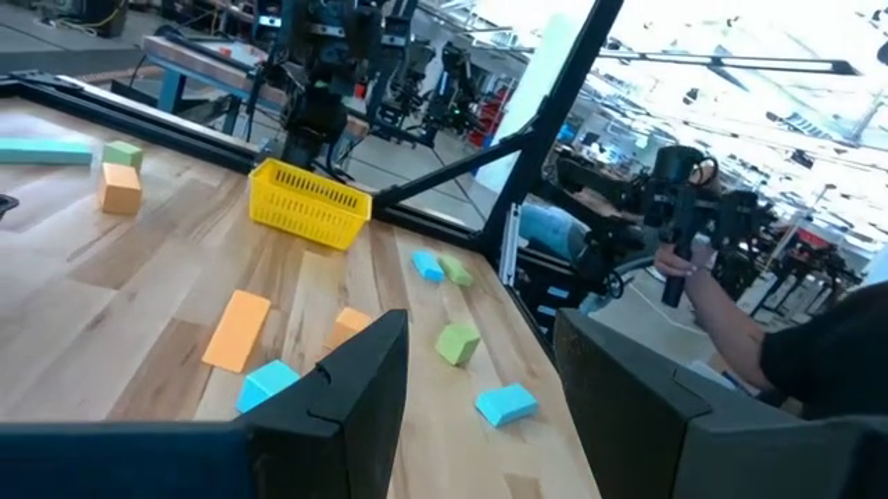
If the gripper closed right now aiming at the orange block @ (239, 327), on which side of the orange block @ (239, 327), from the camera's view, would the gripper close, left or right? -> Right
If a reach ended at the light green block @ (458, 340) instead of the small teal cube @ (267, 381), which way must the arm go to fix it, left or right? -> Left
To get the orange block @ (239, 327) out of the picture by the longest sideways route, do I slide it left or right? -> Right
Shove the small teal cube @ (267, 381) away from the light green block @ (458, 340): does it go left or right in this picture? -> Left
